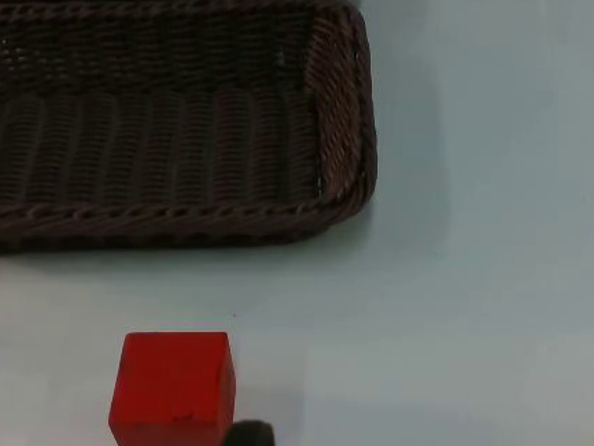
Input: Note to self: check how much farther the spot at pixel (x=550, y=343) is from the camera than the red cube at pixel (x=171, y=396). No need to be exact.
Output: 6 centimetres more distance.
Input: Could you estimate how far the spot at pixel (x=63, y=306) is from the camera? No need to be exact.
Output: Maybe 48 centimetres.
